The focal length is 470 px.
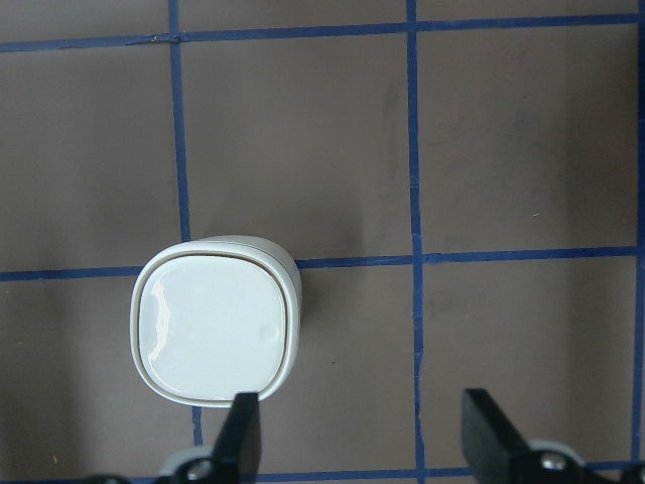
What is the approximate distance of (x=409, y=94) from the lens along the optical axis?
47.2 cm

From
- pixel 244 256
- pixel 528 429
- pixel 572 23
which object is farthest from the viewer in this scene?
pixel 528 429

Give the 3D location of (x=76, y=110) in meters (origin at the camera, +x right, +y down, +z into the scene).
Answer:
(-0.258, -0.131, 0.475)

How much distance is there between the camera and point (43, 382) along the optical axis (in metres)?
0.51

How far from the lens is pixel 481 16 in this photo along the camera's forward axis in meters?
0.46

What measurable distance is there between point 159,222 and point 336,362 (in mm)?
238

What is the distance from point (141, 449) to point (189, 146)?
336mm

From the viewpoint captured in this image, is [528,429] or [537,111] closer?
[537,111]

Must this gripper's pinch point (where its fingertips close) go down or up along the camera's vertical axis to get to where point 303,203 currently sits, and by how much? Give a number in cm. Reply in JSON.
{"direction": "up", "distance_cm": 9.7}

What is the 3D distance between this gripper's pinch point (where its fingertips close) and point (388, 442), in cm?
38.9

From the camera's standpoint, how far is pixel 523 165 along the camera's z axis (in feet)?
1.57

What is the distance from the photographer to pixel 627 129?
0.47 m

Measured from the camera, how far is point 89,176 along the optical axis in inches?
18.93

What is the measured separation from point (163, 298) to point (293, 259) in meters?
0.16

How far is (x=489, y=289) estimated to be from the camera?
0.49 m

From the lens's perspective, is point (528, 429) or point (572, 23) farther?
point (528, 429)

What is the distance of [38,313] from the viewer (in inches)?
19.58

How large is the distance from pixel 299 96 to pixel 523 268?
0.29m

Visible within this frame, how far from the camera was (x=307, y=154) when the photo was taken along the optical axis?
0.48 m

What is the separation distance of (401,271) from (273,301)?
17.8cm

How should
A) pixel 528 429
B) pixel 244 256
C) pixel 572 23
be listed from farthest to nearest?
pixel 528 429, pixel 572 23, pixel 244 256

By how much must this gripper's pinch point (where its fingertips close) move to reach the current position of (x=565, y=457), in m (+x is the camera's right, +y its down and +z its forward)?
(0.045, -0.009, -0.051)

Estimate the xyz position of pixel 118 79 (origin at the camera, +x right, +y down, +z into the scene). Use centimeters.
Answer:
(-21.3, -16.2, 47.2)

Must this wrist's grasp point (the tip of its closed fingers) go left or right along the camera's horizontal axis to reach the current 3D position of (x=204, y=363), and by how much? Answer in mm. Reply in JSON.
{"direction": "left", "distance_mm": 108}

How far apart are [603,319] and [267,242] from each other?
0.36 m

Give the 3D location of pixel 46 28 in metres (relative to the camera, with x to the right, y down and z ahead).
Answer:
(-0.284, -0.212, 0.467)

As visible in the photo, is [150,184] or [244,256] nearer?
[244,256]
